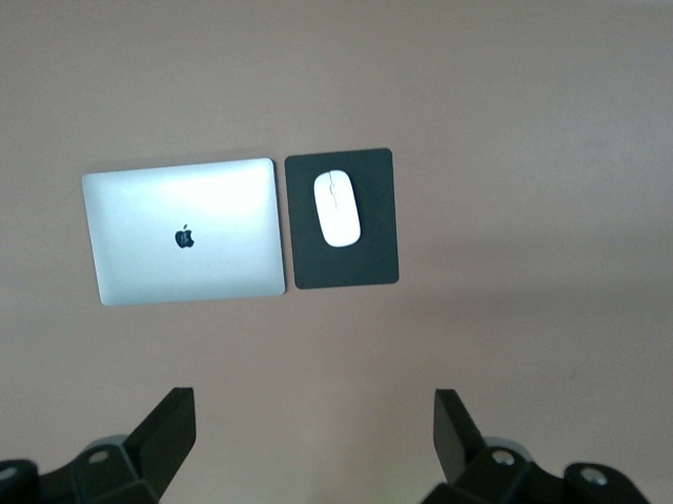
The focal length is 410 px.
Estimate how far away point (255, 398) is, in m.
0.67
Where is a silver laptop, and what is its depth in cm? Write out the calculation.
Location: (181, 233)
Opposite edges: (92, 242), (279, 225)
Size in the image = sqrt((279 - 92)**2 + (242 - 225)**2) = 188 px
Actual size ~ 30.3 cm
Depth = focal length * actual size / size in the image = 410 * 30.3 / 188 = 66.1 cm
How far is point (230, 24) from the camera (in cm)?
59.5
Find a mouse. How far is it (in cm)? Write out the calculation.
Location: (332, 188)
Opposite edges: (329, 172), (345, 245)
Size in the image = sqrt((345 - 329)**2 + (245 - 172)**2) = 75 px
Actual size ~ 11.3 cm
Depth = focal length * actual size / size in the image = 410 * 11.3 / 75 = 61.8 cm
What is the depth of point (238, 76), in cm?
60.5
